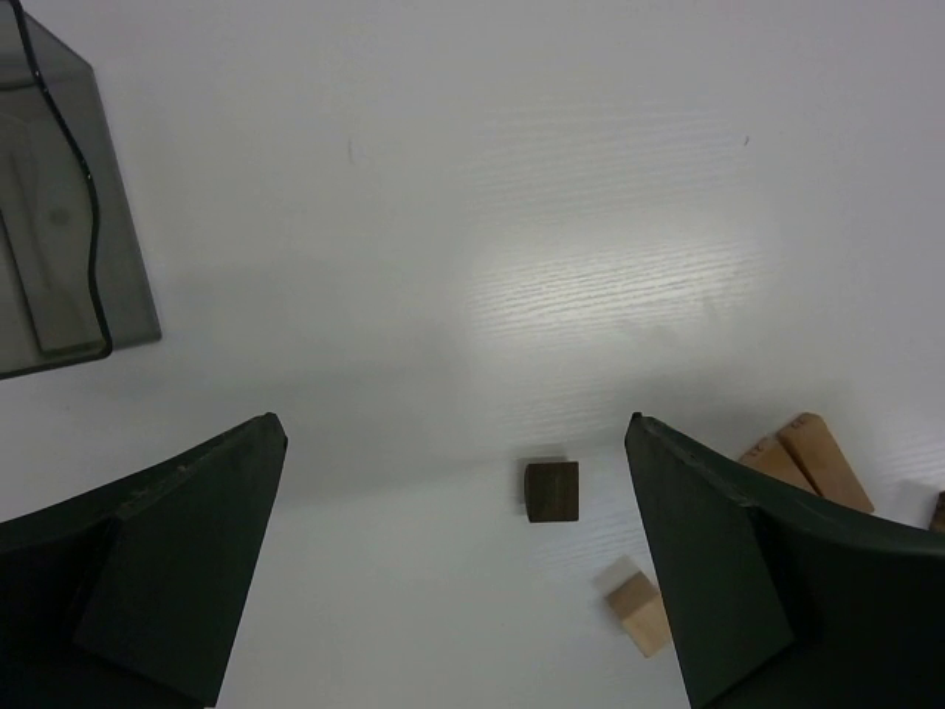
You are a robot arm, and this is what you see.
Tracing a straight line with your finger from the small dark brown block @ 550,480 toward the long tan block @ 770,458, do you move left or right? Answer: right
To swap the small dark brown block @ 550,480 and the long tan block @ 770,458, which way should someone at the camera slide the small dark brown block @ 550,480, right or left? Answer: right
